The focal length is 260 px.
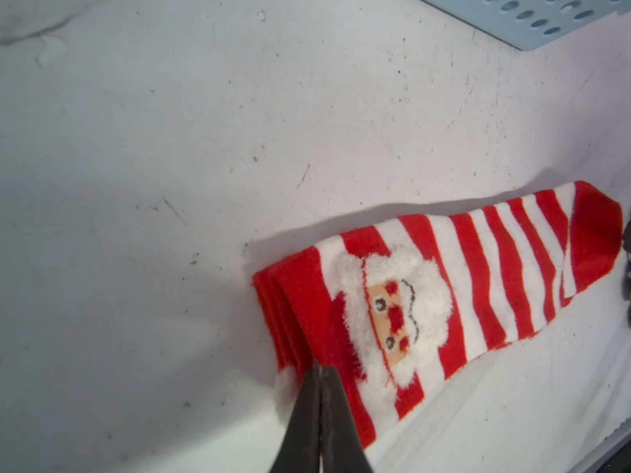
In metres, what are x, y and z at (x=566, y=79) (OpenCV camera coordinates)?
(0.209, -0.122, 0.212)

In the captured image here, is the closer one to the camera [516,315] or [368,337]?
[368,337]

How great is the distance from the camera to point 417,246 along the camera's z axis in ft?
0.422

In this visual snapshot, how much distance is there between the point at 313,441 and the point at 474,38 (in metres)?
0.223

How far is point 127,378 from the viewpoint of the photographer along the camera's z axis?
99mm

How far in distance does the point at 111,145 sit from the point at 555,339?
1.008 feet

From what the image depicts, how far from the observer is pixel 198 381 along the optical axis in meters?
0.108

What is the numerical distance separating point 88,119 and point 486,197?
209 millimetres

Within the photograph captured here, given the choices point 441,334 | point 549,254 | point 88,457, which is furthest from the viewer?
point 549,254

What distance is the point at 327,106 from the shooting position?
127mm

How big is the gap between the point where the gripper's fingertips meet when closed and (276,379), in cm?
3.4

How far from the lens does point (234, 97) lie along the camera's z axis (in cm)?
11.2

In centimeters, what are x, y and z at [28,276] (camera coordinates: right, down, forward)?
(-9.2, 1.2, 8.9)

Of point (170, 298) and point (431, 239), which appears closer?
point (170, 298)

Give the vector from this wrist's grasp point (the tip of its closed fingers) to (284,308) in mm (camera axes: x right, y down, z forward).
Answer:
(-16, -23, 10)

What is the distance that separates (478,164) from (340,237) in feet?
0.388

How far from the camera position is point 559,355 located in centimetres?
21.1

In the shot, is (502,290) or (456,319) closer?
(456,319)

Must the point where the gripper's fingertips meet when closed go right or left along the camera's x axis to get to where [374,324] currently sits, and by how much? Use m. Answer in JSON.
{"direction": "right", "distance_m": 0.022}

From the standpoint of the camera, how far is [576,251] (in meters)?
0.186

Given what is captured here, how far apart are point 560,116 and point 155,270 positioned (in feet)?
0.985

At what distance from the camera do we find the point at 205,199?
10.8 cm

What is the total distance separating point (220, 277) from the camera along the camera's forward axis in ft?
0.363

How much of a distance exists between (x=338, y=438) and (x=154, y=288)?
0.264 feet

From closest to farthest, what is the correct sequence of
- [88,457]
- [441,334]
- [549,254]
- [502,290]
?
[88,457] → [441,334] → [502,290] → [549,254]

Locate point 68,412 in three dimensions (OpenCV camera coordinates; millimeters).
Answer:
(-83, 56, 93)

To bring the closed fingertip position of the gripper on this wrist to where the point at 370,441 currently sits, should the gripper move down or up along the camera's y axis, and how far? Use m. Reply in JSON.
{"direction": "down", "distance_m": 0.027}
